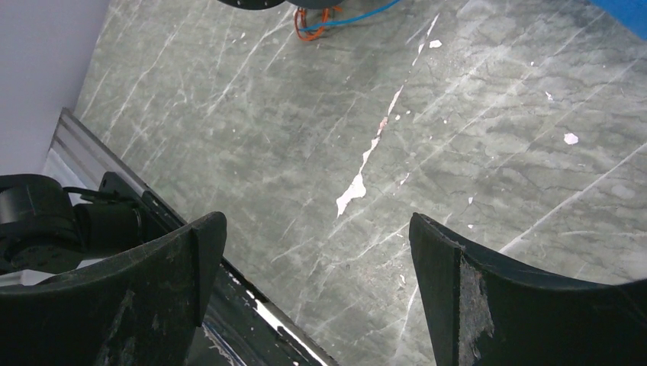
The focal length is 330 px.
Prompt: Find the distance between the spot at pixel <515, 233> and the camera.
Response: 21.0 cm

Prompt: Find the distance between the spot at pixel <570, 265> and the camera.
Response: 19.4 cm

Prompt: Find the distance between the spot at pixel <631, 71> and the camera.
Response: 18.8 cm

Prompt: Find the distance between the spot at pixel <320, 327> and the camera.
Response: 27.4 cm

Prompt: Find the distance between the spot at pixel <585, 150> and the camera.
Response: 19.5 cm

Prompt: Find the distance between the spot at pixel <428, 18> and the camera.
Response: 25.1 cm

